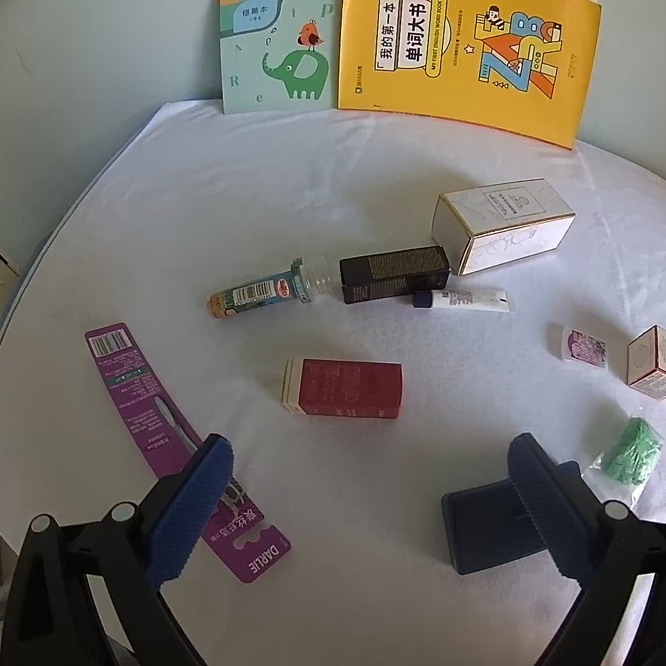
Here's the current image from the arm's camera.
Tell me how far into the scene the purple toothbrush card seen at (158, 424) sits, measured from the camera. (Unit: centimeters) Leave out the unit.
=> 19.6
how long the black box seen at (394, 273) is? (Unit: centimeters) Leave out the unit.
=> 7.8
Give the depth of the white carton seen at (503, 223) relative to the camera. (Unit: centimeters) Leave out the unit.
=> 22.3
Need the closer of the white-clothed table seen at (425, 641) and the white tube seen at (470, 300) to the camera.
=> white-clothed table
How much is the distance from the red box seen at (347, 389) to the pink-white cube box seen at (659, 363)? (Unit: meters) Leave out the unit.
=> 0.226
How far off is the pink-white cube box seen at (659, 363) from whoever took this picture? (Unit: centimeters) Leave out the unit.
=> 18.7
